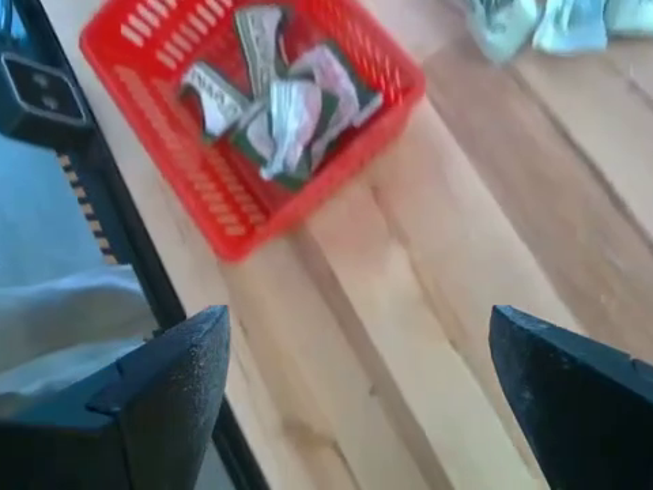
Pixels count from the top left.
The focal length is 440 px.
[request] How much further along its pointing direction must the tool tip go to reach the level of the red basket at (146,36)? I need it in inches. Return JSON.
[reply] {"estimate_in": 6.7}
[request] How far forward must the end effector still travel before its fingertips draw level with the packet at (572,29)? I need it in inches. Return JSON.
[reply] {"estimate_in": 4.8}
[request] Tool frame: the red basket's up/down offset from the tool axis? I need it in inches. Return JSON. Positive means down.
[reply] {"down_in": -3.1}
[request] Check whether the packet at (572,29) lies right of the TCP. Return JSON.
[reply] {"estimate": true}
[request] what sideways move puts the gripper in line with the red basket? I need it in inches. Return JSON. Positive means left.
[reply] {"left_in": 4.3}
